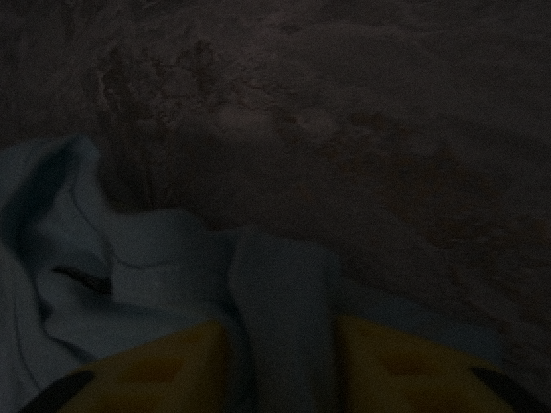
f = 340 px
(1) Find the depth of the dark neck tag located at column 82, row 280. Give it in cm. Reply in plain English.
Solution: Roughly 12.5 centimeters from the viewpoint.
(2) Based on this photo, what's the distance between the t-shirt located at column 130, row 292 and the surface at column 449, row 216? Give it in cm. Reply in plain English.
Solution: That's roughly 10.1 centimeters.
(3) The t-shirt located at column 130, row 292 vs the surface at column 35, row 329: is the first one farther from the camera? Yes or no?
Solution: no
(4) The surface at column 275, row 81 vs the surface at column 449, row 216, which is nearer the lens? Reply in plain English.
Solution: The surface at column 449, row 216.
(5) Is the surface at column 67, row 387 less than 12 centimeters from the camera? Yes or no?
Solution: yes
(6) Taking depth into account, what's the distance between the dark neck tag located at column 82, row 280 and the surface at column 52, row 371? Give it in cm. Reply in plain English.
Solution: Roughly 3.5 centimeters in a straight line.
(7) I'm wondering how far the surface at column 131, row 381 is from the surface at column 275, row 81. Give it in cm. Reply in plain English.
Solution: Roughly 11.8 centimeters.
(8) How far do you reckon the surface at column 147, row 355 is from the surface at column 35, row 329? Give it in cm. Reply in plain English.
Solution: Around 8.5 centimeters, point to point.
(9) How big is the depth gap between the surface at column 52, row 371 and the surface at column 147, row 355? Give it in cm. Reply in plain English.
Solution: 5.1 centimeters more distance.
